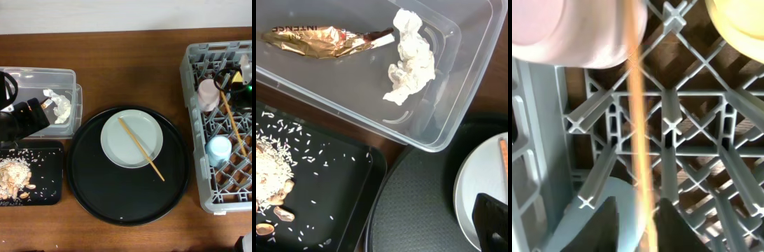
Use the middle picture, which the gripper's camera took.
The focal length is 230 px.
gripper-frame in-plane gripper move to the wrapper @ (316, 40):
59 mm to the left; 44 mm up
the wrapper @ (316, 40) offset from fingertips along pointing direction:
225 mm
